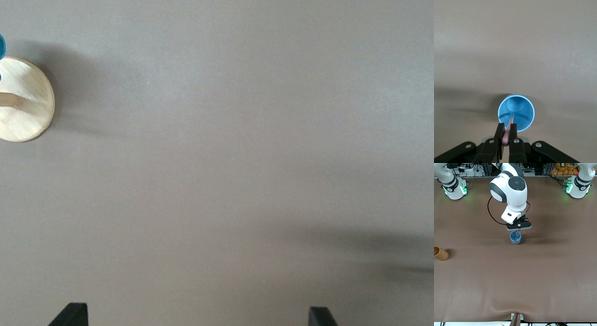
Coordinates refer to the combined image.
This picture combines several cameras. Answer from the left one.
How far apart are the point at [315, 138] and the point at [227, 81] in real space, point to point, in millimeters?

164 mm

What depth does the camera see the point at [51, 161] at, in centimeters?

61.7 cm

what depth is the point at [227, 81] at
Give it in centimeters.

58.5 cm

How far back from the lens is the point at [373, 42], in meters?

0.566 m

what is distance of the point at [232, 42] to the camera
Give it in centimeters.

57.7 cm

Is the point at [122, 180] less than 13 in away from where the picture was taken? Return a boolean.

false

